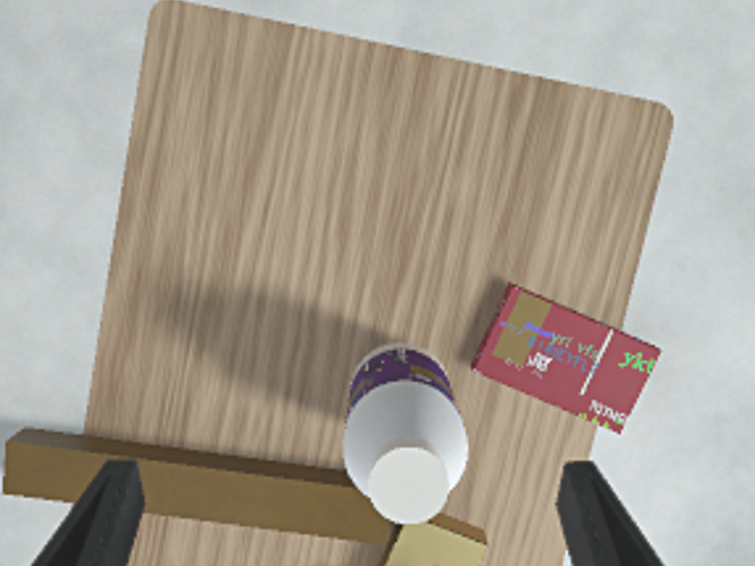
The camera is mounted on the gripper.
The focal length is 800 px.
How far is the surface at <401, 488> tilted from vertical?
90°.
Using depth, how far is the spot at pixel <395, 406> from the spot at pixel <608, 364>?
5.5 in.
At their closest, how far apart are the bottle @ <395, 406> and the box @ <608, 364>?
0.5 in.
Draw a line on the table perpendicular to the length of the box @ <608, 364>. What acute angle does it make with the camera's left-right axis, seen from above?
68°.
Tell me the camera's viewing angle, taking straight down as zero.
8°.
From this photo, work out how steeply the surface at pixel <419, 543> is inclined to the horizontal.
0°.
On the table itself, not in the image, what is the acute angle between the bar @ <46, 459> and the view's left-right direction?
8°.
